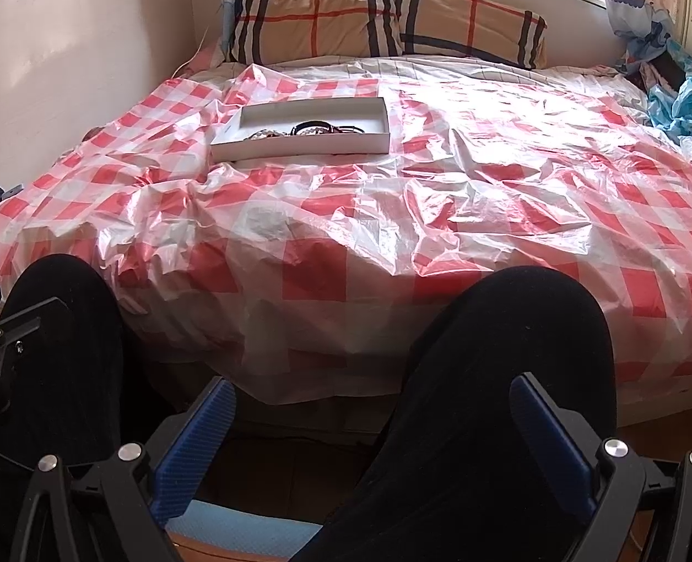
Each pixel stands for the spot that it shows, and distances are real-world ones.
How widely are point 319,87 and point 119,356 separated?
834mm

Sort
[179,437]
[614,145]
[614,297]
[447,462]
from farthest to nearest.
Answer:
[614,145] → [614,297] → [447,462] → [179,437]

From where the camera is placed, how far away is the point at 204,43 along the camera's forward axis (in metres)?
1.06

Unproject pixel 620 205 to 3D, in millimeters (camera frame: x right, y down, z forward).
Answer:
(370, -107, 340)

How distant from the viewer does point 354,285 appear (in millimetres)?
285

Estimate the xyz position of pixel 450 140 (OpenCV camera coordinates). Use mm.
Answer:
(161, -223, 482)

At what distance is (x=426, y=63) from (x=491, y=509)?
1.17 meters

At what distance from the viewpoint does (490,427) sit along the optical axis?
146mm

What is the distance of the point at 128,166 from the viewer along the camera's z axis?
0.51 meters

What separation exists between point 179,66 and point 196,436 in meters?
1.56

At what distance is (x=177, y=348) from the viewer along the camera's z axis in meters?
0.36

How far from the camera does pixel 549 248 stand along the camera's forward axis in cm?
28.2

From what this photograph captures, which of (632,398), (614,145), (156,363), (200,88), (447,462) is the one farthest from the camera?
(200,88)

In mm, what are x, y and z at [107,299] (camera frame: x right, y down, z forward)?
(-267, 19, 308)

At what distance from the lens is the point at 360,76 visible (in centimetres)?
89.8

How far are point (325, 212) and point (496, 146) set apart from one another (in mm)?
308

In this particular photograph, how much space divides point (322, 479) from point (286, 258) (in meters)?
0.50

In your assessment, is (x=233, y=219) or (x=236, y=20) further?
(x=236, y=20)

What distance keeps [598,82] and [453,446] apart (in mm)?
1382

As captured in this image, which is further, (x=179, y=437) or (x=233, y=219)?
(x=233, y=219)

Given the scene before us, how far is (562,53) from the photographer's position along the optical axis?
3.121ft

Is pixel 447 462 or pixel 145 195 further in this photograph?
pixel 145 195

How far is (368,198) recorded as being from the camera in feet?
1.19
